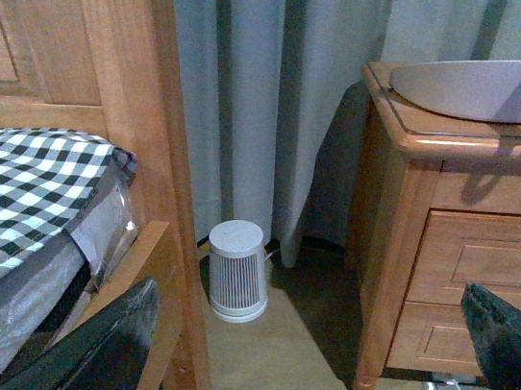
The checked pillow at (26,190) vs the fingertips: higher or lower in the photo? Higher.
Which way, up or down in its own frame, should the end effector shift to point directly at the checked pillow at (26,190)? Down.
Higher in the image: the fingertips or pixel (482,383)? The fingertips.
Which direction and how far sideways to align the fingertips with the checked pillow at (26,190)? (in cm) Left: 19.8 cm.
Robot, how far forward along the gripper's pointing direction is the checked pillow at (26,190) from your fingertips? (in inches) 7.2 in.
